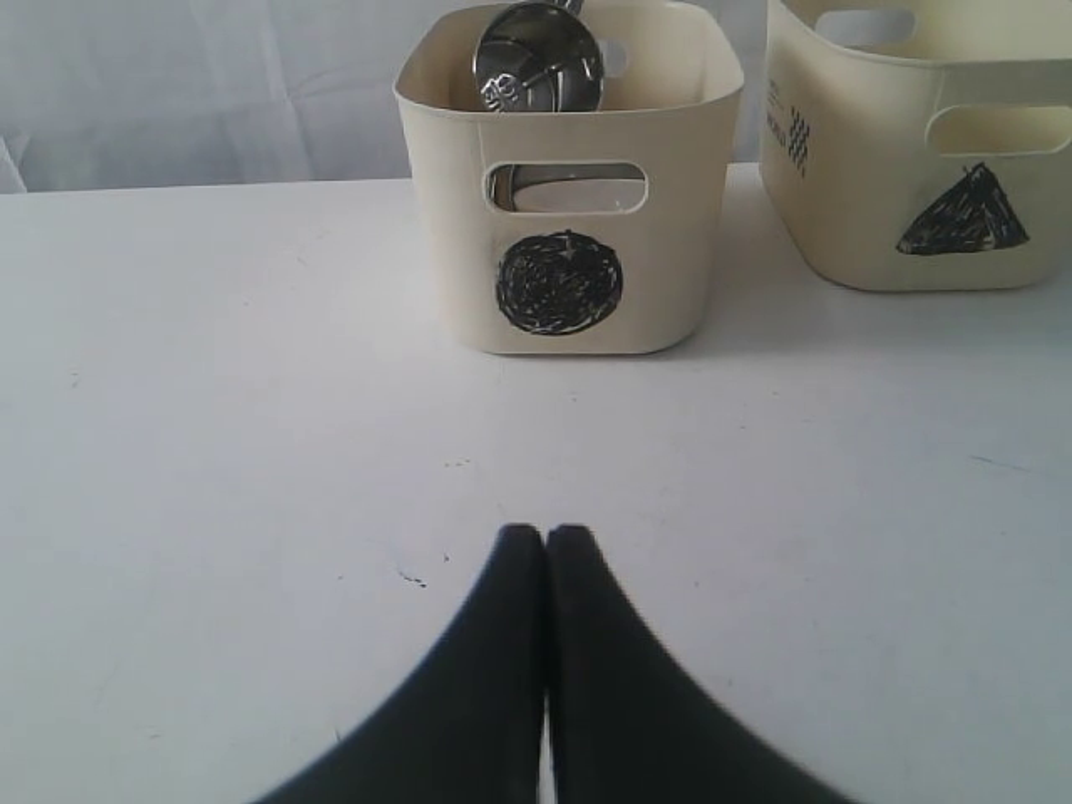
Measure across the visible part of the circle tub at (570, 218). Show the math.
Physical span ≈ 15.6 cm
Edges: (414, 177), (724, 177)
Apparent span = 724 - 414 = 310 px
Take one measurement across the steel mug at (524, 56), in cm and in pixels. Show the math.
Physical span ≈ 7.4 cm
Edges: (474, 56), (602, 56)
Apparent span = 602 - 474 = 128 px
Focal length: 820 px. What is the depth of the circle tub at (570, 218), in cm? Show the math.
Depth = focal length · physical span / apparent span = 820 · 15.6 / 310 = 41.3 cm
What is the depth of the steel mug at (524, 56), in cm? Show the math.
Depth = focal length · physical span / apparent span = 820 · 7.4 / 128 = 47.4 cm
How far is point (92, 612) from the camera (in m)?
0.333
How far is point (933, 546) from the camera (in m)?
0.343
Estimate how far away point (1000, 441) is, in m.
0.397
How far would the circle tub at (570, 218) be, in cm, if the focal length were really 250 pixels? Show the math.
Depth = focal length · physical span / apparent span = 250 · 15.6 / 310 = 12.6 cm
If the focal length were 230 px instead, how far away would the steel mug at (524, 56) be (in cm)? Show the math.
Depth = focal length · physical span / apparent span = 230 · 7.4 / 128 = 13.3 cm
